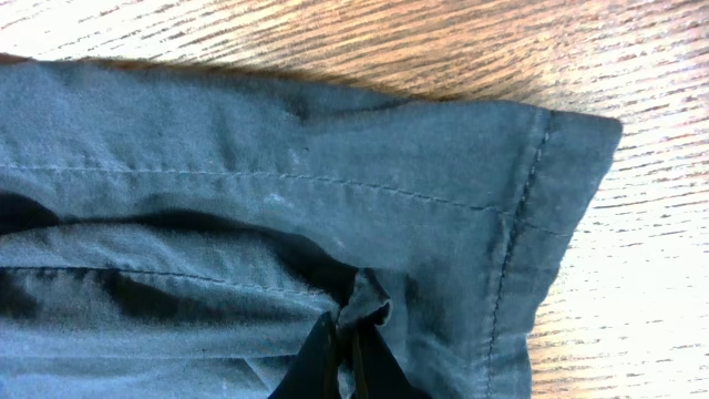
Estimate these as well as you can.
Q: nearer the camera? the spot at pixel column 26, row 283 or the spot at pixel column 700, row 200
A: spot at pixel column 700, row 200
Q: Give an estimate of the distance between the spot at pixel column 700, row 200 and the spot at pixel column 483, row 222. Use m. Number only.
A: 0.045
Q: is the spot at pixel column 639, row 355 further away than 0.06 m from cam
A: yes
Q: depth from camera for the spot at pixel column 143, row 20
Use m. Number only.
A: 0.077
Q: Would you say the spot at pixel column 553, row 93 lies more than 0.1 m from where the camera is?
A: no
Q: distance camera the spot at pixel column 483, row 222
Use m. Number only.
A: 0.081
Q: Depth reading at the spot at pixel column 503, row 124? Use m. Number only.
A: 0.072
